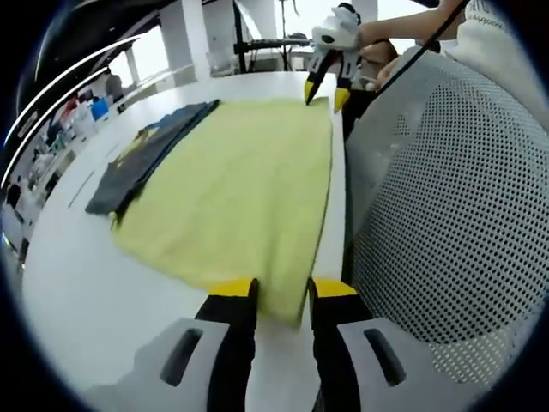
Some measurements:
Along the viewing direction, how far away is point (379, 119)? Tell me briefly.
156 millimeters from the camera.
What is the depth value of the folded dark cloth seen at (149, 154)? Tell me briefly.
Close to 246 millimeters.
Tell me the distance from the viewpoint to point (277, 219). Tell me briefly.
155 millimeters from the camera.
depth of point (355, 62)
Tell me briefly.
Maybe 229 millimeters.
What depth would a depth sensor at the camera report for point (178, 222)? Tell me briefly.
About 158 millimeters.
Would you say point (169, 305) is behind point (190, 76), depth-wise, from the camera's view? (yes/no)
No
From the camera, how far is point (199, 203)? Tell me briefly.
Roughly 172 millimeters.
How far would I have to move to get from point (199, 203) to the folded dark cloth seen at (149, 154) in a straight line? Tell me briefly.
Looks like 182 millimeters.
